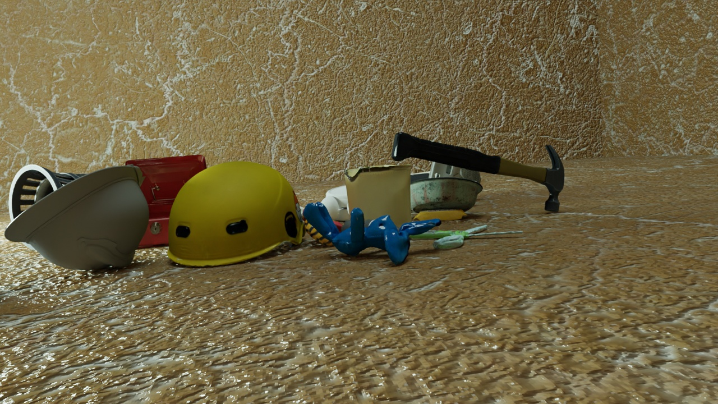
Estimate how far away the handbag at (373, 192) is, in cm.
84.4
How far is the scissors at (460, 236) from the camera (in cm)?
75.0
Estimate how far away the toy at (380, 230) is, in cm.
66.7
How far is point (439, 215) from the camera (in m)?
0.953
